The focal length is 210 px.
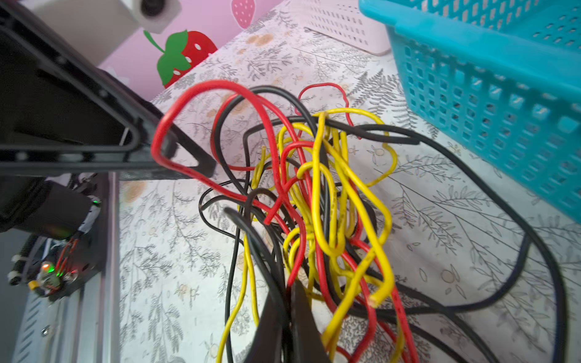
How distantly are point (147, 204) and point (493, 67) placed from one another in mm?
356

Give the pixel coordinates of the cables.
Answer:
[316, 174]

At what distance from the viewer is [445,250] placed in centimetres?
14.8

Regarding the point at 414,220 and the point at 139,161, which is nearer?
the point at 139,161

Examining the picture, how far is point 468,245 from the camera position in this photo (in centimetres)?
14.5

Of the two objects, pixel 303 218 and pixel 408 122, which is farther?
pixel 408 122

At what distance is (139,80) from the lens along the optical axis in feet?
1.61

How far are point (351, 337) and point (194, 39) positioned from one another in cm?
62.2

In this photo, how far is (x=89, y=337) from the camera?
0.21m

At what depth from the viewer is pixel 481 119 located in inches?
5.32

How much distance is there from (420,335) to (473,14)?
256 mm

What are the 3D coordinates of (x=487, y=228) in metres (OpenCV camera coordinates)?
(0.136, 0.030, 0.146)

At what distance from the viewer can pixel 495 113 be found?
0.12m

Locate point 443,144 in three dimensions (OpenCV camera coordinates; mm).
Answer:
(136, -31, 185)

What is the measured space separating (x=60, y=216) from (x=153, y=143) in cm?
31.3

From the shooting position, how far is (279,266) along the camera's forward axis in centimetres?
9.2

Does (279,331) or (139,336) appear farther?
(139,336)

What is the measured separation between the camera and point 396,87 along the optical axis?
9.25 inches
